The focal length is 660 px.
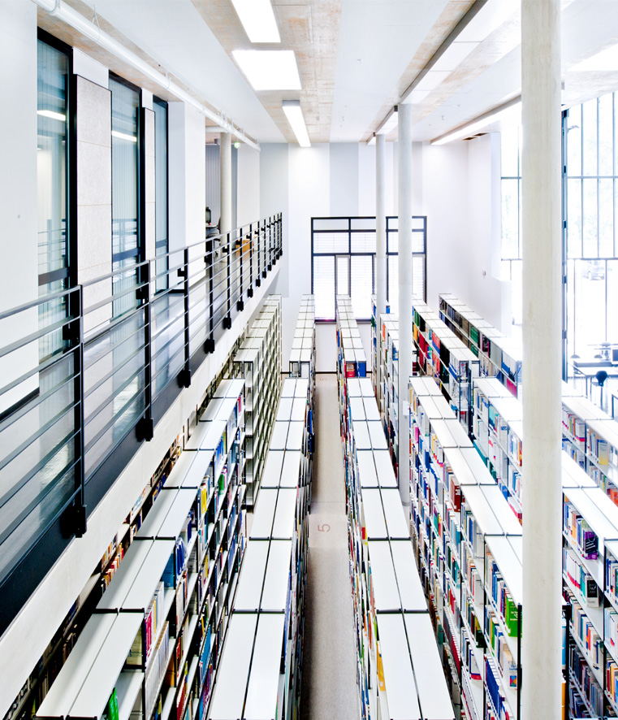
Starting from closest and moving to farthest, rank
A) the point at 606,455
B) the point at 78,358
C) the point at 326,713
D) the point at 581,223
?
the point at 78,358 → the point at 326,713 → the point at 606,455 → the point at 581,223

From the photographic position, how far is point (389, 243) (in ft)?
42.7

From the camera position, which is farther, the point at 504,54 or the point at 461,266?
the point at 461,266

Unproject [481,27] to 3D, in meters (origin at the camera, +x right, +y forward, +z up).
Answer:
(1.23, 4.70, 2.37)

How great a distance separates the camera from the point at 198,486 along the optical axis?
3.79 m

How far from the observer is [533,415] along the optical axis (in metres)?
2.82

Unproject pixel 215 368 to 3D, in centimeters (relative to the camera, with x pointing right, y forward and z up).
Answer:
(-67, 477, -6)

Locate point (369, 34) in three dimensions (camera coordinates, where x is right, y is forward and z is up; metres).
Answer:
(0.45, 4.93, 2.43)

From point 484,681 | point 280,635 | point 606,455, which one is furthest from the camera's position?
point 606,455

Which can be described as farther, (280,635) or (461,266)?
(461,266)

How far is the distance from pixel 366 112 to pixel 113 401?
21.5 ft

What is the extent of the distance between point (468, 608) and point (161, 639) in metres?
1.81

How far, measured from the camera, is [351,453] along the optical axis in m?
6.00

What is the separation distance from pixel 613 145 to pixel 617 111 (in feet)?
1.73

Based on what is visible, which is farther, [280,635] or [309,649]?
[309,649]

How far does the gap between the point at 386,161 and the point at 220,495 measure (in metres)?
9.41

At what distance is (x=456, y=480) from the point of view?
14.2 ft

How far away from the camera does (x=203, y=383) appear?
434cm

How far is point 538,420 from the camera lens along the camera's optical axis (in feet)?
9.20

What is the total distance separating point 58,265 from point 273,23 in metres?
2.23

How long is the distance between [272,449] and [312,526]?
227 cm

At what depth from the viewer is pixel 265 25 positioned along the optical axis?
4.32 meters

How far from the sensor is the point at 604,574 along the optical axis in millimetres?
3727
